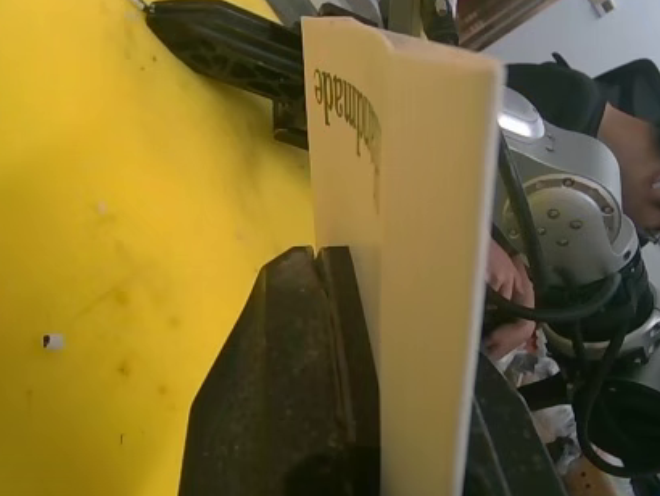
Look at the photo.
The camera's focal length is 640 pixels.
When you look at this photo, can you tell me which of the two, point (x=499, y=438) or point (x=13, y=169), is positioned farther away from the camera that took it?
point (x=13, y=169)
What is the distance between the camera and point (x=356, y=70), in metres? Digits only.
0.070
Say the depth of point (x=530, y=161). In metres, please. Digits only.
0.297
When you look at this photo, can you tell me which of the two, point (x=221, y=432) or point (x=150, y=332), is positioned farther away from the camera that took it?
point (x=150, y=332)
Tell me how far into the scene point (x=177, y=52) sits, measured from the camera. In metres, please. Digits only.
0.266
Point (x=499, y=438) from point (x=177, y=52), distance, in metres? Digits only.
0.242
